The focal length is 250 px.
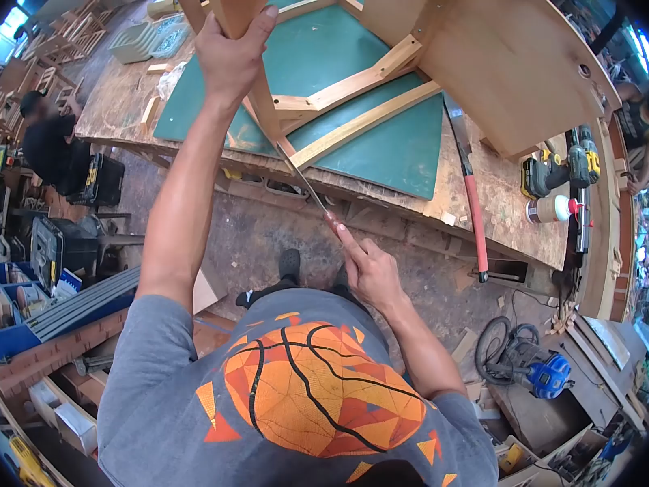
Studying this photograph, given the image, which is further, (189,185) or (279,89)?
(279,89)

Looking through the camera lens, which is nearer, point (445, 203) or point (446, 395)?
point (446, 395)

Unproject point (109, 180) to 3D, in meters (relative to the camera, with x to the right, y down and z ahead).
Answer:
(-1.364, -0.393, 1.106)

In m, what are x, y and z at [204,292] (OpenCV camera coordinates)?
(-0.602, 0.247, 1.138)

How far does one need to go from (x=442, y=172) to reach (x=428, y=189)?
0.093 metres

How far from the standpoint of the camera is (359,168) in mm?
493

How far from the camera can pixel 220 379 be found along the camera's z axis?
0.186 meters

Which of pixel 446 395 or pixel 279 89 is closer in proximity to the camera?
pixel 446 395

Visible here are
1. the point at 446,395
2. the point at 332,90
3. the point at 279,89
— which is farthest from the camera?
the point at 279,89

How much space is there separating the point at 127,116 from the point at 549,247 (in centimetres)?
137.5

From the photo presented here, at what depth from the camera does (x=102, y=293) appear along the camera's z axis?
82.4cm

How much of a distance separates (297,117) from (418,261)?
4.002 feet

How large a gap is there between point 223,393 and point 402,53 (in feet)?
2.070

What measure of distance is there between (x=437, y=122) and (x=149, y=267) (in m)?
0.617

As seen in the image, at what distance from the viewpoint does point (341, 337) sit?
346 millimetres

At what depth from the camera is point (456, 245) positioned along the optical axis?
1140 millimetres

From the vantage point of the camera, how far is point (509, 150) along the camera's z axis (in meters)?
0.442

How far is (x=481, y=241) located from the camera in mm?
531

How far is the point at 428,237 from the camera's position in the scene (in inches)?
44.77

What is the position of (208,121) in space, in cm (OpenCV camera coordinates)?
(-12.2, -12.9, 22.0)

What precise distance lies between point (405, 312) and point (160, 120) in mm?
688

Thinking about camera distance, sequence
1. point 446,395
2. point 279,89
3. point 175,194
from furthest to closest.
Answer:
point 279,89 → point 446,395 → point 175,194

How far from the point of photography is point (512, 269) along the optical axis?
1277mm
